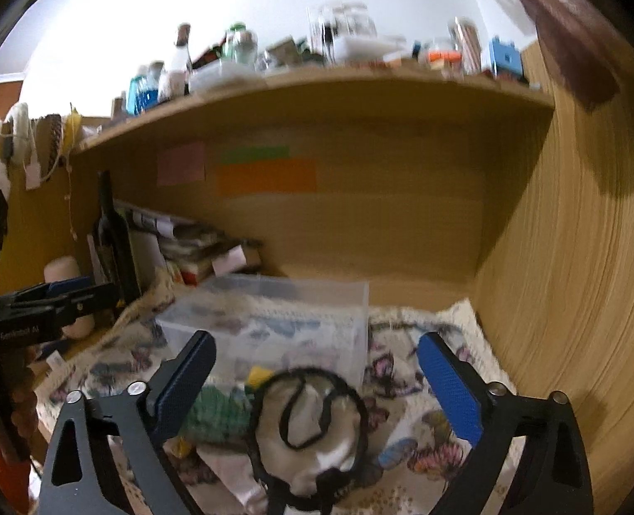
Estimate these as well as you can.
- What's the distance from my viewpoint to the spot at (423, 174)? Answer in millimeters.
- 407 mm
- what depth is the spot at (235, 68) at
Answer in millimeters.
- 201 mm
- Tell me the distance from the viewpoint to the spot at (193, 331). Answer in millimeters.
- 261 mm
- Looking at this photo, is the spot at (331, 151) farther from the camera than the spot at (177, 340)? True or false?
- True
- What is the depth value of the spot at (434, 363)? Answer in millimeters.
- 92 mm
